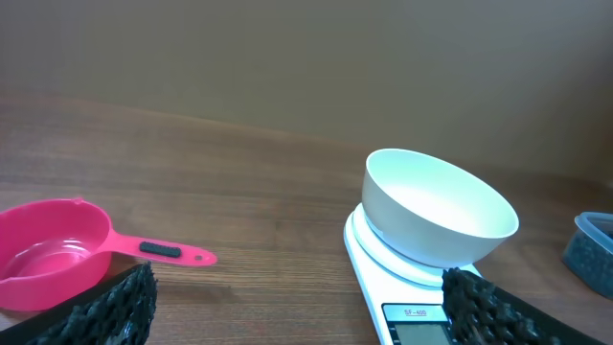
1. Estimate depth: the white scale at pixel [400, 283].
12.3 inches.
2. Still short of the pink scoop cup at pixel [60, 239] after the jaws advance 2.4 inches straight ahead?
Yes.
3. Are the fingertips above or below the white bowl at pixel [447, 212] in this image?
Below.
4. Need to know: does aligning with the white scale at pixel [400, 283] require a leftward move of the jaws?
No.
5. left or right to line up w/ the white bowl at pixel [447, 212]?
Right.
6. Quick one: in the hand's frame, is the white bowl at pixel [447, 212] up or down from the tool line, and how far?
Down by 5.9 inches.
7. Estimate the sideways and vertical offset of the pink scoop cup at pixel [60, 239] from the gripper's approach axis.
Left by 8.7 inches, down by 4.0 inches.
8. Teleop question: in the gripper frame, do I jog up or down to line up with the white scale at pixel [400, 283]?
Down.
